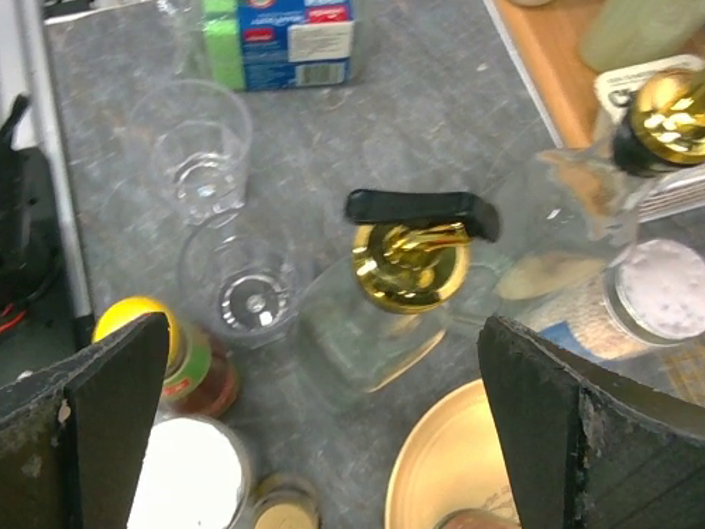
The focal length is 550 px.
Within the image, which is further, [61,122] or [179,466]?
[61,122]

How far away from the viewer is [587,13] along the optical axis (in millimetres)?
530

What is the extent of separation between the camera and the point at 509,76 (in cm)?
51.3

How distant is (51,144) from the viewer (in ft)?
1.446

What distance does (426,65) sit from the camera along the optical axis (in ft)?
1.665

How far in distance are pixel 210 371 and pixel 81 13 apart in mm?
395

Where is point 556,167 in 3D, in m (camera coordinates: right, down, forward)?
(0.093, -0.044, 0.254)

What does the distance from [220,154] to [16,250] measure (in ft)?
0.617

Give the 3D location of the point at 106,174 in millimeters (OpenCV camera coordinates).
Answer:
(-202, -74, 441)

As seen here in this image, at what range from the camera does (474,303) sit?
408mm

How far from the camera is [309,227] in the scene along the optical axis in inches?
17.52

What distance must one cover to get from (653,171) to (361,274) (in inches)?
4.71

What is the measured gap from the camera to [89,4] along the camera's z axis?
508 millimetres

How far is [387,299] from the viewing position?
0.169m

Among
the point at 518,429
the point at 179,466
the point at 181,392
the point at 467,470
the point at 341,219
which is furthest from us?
the point at 341,219

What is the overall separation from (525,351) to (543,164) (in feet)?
0.553

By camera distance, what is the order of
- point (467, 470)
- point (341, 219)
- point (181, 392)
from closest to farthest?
point (181, 392) < point (467, 470) < point (341, 219)

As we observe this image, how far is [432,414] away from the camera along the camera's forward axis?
1.250 feet

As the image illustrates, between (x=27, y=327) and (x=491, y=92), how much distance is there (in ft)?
1.413

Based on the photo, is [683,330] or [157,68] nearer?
[683,330]

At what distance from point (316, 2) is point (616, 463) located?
419 millimetres

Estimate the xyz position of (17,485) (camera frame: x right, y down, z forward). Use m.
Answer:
(-0.048, 0.032, 0.076)

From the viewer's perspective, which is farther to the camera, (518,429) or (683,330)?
(683,330)
